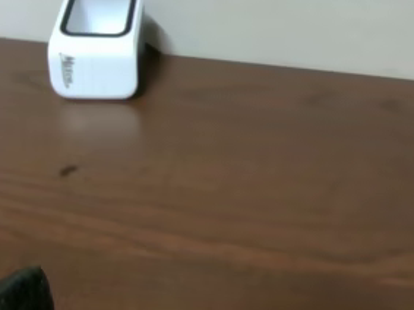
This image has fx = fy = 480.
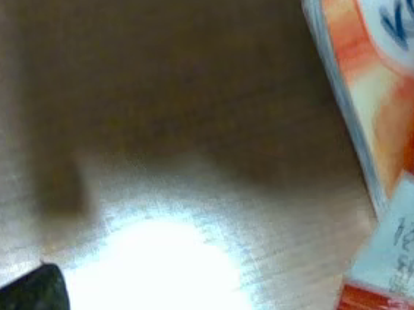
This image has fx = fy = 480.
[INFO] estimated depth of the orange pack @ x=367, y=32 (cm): 8.7
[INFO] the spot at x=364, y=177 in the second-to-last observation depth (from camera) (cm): 40.1
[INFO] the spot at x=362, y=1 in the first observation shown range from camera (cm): 51.7
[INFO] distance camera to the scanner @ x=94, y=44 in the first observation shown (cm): 48.9
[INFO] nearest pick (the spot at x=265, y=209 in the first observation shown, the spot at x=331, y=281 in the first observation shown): spot at x=331, y=281 in the first observation shown
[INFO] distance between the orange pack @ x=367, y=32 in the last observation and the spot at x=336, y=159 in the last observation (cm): 4.2
